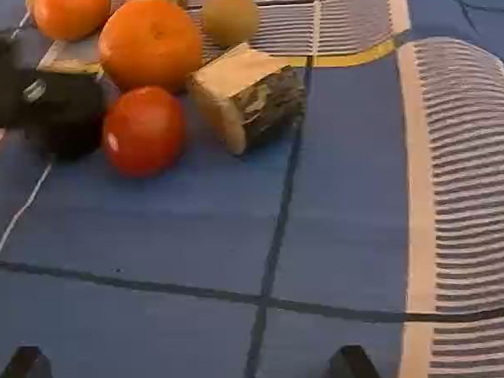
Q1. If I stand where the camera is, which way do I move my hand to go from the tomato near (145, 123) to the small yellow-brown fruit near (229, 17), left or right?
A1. Right

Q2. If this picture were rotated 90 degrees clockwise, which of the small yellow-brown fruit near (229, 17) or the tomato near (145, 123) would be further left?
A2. The tomato

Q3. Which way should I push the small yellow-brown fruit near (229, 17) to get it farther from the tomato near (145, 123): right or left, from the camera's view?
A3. Right

